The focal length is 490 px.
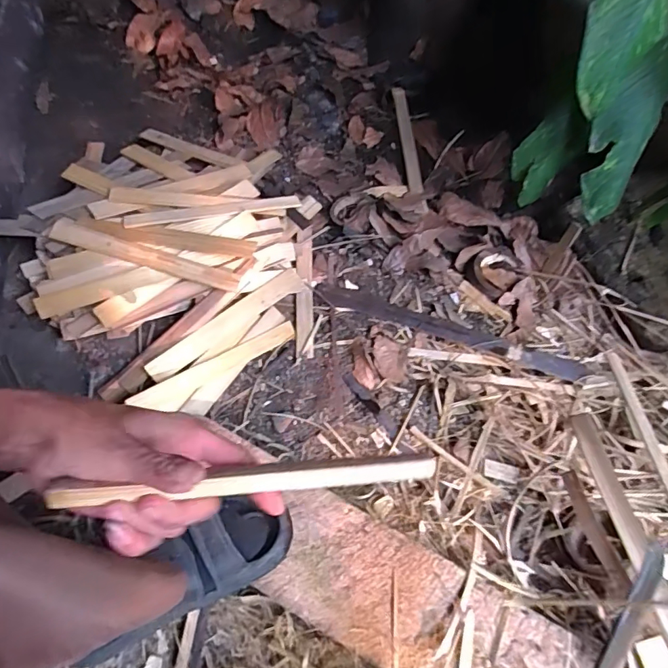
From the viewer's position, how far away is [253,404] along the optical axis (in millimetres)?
623

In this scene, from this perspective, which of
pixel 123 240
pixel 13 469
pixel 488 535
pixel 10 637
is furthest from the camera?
pixel 123 240

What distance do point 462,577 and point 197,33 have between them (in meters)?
1.112

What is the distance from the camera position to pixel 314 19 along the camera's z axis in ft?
3.328

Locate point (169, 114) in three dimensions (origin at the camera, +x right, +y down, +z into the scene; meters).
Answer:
(-0.307, -0.407, 0.909)

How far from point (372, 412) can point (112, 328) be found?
0.346 metres

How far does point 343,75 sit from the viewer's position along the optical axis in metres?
0.956

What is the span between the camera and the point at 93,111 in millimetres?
891

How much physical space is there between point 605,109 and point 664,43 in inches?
3.50

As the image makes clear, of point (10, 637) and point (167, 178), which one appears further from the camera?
point (167, 178)

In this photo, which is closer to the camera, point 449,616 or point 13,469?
point 13,469

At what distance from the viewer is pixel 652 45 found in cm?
49.9

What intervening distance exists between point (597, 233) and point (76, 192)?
729 millimetres

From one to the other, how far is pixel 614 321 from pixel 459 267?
22.6 cm

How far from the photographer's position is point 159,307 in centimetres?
62.4

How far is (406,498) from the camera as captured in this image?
1.855ft

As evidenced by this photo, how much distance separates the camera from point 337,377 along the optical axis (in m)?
0.638

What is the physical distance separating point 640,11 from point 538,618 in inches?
24.07

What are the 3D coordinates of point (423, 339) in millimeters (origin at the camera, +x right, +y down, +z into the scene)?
(123, 7, 674)

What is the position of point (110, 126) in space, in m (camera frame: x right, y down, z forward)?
(-0.405, -0.376, 0.885)

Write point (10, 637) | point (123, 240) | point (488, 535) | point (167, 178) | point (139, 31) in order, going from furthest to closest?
point (139, 31) → point (167, 178) → point (123, 240) → point (488, 535) → point (10, 637)

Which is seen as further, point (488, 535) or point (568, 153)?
point (568, 153)

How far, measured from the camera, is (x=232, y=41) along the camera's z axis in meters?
1.037
